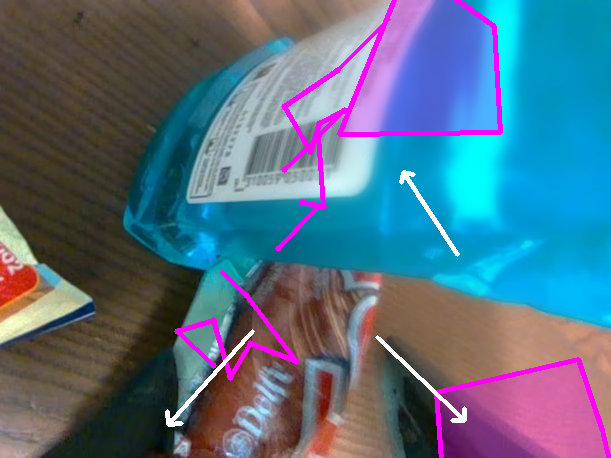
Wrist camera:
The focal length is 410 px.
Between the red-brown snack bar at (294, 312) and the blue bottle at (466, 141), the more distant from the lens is the red-brown snack bar.
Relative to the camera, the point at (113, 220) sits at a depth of 5 inches.
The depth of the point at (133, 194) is 5 inches.
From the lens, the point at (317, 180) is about 3 inches away.
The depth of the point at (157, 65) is 5 inches.
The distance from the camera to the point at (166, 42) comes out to 5 inches.
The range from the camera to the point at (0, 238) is 3 inches.
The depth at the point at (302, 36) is 7 inches.
